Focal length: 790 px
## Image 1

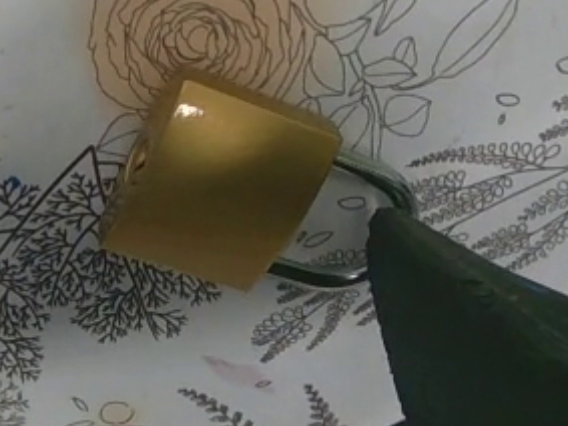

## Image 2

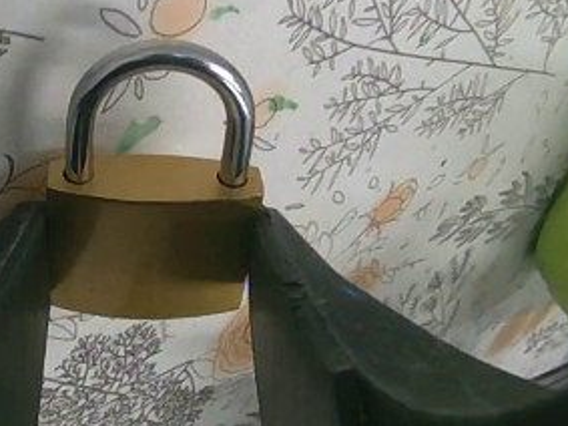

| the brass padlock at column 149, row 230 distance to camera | 14 cm |
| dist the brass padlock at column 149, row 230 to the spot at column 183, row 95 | 3 cm |
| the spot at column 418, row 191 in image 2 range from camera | 27 cm |
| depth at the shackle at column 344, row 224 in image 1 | 16 cm |
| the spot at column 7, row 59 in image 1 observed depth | 13 cm |
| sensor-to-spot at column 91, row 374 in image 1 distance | 17 cm |
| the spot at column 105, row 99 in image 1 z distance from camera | 14 cm |
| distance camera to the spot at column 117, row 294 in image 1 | 16 cm |
